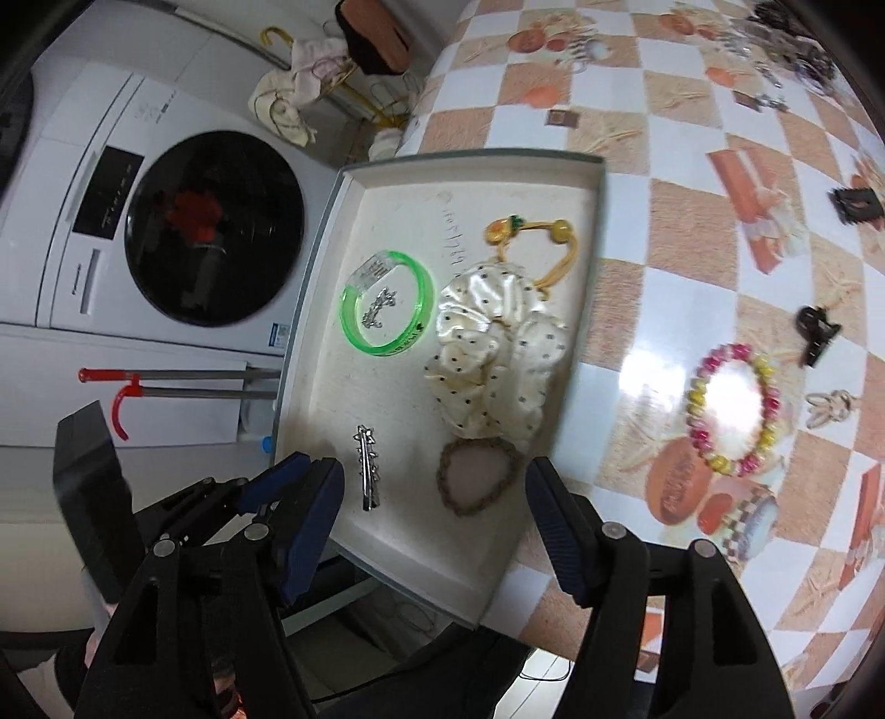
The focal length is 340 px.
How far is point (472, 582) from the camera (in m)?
0.207
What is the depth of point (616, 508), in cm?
16.8
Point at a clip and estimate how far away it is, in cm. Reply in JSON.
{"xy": [368, 468], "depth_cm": 24.5}
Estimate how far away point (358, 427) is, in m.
0.251
